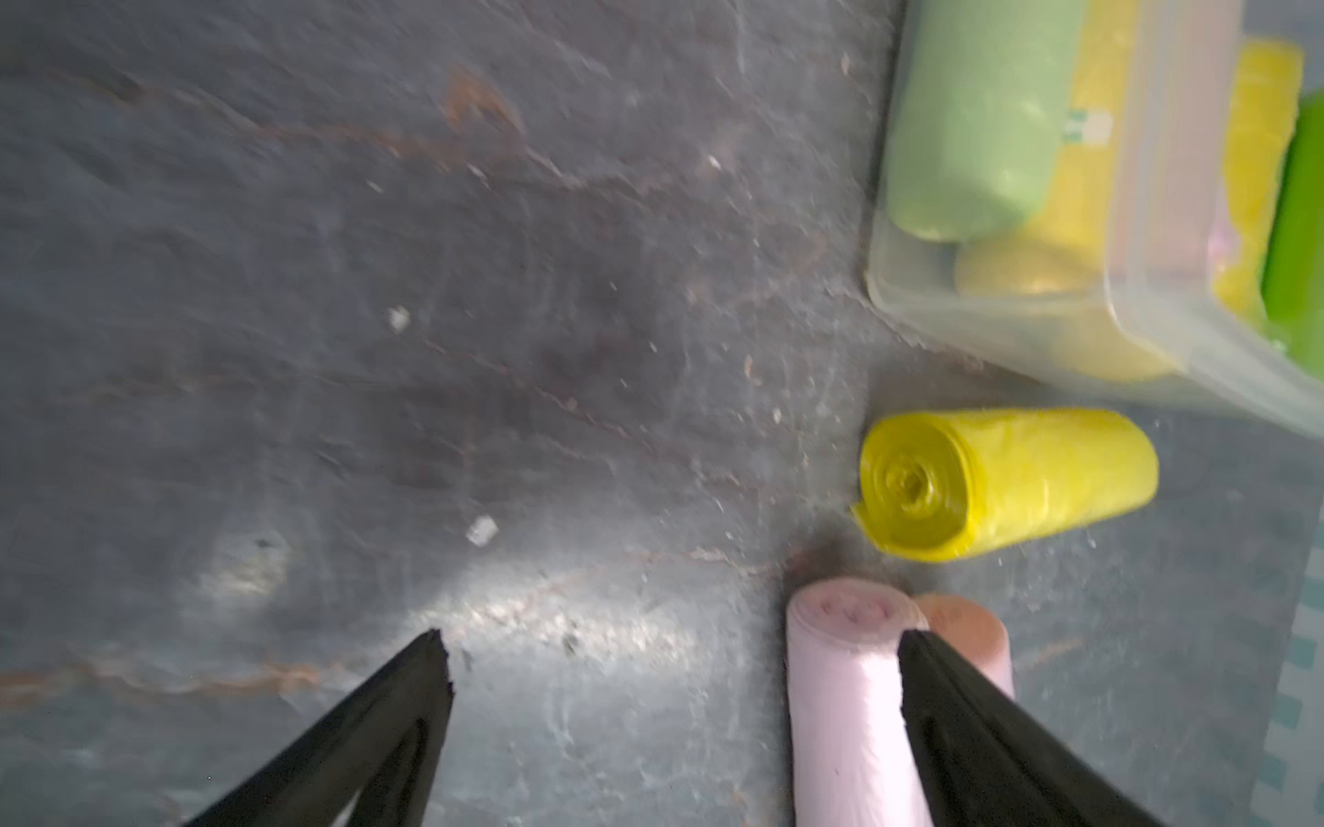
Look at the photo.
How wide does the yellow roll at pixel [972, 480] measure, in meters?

Around 0.046 meters.

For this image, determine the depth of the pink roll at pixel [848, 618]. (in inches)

Around 6.2 inches.

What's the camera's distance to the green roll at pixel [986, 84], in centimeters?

Around 14.2 centimeters.

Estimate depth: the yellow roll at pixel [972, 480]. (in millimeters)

Around 152 millimeters.

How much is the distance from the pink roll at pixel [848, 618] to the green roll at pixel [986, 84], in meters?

Around 0.166 meters.

